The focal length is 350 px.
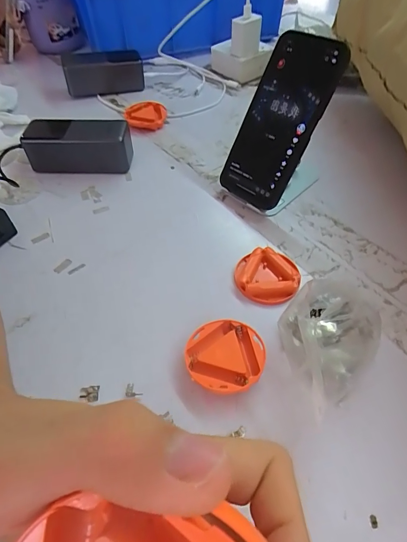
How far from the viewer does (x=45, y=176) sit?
0.459 m

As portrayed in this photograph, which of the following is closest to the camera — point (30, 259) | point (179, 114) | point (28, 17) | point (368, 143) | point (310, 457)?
point (310, 457)

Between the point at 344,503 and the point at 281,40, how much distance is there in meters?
0.433

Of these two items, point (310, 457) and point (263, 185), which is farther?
point (263, 185)

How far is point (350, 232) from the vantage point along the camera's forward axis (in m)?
0.396

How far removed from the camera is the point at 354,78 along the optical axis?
0.619 metres

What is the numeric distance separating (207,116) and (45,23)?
1.176 feet

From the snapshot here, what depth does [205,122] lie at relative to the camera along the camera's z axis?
0.581 metres

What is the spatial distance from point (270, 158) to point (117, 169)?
20.2 centimetres

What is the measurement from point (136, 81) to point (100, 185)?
269 mm

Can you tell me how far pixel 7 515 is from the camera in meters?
0.076

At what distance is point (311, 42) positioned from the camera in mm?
370

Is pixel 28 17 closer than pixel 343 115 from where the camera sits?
No

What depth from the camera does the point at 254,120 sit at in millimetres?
401

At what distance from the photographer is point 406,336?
0.311 metres

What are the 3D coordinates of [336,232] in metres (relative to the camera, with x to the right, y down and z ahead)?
(0.152, -0.044, 0.398)

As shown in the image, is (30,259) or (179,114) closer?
(30,259)

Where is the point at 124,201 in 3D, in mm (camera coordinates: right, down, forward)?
(-99, -87, 436)

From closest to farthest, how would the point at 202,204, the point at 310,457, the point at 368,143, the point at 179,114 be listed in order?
the point at 310,457 < the point at 202,204 < the point at 368,143 < the point at 179,114

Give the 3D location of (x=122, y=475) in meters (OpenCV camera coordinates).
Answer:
(-0.015, 0.039, 0.066)

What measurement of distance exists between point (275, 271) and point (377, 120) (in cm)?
36.4

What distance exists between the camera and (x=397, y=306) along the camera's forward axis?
0.334 meters

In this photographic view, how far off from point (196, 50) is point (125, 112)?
27.7 cm
